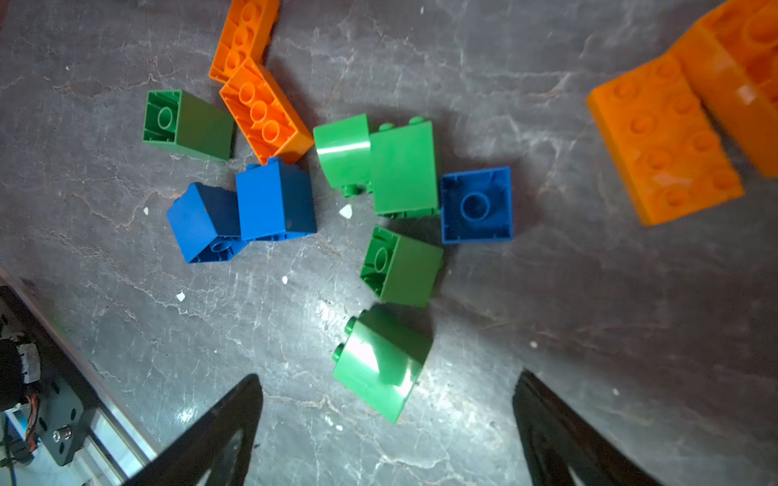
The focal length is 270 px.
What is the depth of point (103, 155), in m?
0.26
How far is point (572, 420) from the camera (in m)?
0.07
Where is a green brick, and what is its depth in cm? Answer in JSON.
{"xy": [187, 127], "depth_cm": 17.3}
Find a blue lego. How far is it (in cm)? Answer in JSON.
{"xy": [476, 205], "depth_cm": 13.3}
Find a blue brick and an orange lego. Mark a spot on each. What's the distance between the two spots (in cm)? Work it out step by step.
Blue brick: at (274, 186), depth ≈ 15.6 cm
Orange lego: at (679, 176), depth ≈ 11.5 cm
Offset across the image ≈ 18.7 cm
Depth offset = 15.6 - 11.5 = 4.1 cm
Distance = sqrt(offset across the image^2 + depth offset^2) = sqrt(18.7^2 + 4.1^2) = 19.1 cm
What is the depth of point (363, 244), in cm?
17.1
